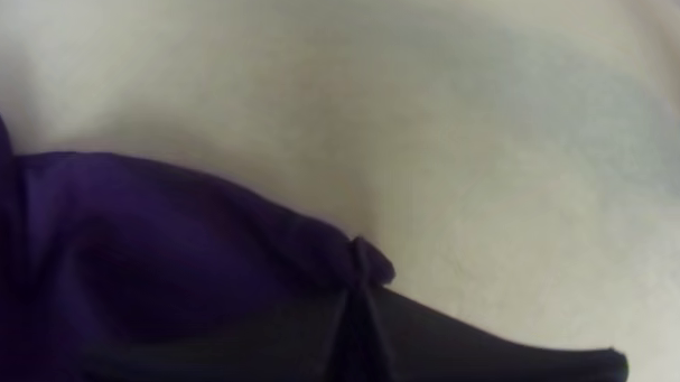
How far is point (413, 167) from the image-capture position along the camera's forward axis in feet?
0.488

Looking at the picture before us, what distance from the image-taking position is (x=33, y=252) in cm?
11.8

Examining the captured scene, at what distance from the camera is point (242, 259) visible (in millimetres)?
125

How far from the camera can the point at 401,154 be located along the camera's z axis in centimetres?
15.1

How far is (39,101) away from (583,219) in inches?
10.77

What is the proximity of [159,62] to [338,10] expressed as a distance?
0.097 metres

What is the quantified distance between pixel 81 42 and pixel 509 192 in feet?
0.788

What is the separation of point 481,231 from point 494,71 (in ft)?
0.291

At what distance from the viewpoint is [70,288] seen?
11.7 cm

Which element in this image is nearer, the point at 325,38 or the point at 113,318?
the point at 113,318

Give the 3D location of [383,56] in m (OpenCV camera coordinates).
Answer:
(0.020, -0.064, 0.176)

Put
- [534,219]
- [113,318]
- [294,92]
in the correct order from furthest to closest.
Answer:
[294,92] > [534,219] > [113,318]

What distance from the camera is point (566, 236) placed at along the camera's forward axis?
138 millimetres

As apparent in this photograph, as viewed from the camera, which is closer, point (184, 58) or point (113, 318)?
point (113, 318)

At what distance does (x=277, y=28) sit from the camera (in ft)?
0.595

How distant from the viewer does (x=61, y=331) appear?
110 mm

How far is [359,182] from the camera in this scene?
14.5 cm

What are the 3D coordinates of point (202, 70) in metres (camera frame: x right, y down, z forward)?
(-0.065, -0.057, 0.167)

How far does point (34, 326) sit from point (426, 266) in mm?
155

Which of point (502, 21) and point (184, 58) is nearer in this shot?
point (184, 58)

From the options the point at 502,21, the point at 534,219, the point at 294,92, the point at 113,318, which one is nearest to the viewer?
the point at 113,318

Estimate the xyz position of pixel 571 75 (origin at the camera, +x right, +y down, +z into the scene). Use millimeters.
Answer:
(130, -65, 182)

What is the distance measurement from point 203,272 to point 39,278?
0.243ft
